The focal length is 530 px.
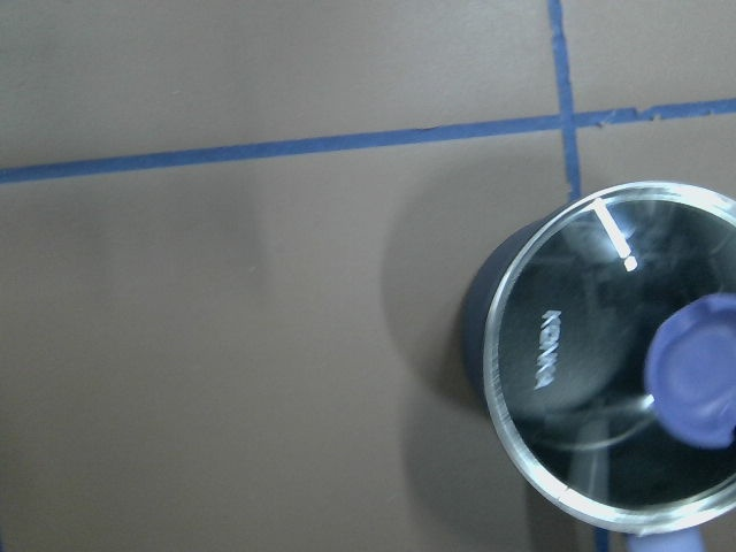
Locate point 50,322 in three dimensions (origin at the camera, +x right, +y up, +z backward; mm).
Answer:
(-206, -28, -346)

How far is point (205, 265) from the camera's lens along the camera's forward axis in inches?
13.76

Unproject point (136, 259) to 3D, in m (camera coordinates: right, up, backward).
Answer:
(-0.151, 0.013, -0.348)

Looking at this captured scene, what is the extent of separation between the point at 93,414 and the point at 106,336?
51 mm

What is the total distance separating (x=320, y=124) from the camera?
35.2 centimetres

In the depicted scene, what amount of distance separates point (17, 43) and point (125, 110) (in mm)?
83

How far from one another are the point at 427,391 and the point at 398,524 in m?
0.090

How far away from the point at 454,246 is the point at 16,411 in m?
0.305

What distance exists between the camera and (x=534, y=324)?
1.117 feet

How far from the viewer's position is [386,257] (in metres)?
0.354

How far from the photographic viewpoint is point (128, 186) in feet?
1.142

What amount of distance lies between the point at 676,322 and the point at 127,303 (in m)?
0.312

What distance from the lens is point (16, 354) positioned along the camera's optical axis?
345 mm

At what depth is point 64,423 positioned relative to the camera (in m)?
0.346

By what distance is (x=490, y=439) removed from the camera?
355 mm

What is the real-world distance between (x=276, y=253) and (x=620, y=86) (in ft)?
0.841

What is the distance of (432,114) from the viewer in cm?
35.5

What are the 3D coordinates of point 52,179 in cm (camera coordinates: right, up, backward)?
(-20.5, 6.4, -34.7)
